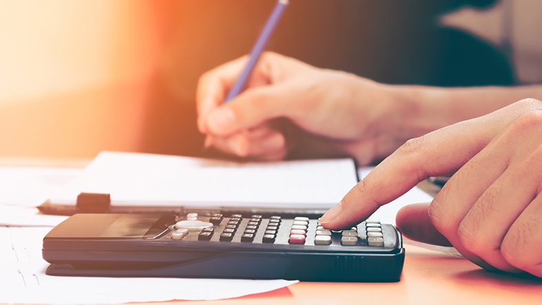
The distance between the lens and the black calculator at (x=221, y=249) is 0.23 m.
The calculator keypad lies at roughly 0.25 m from the camera.
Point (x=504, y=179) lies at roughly 0.22 m from the camera.
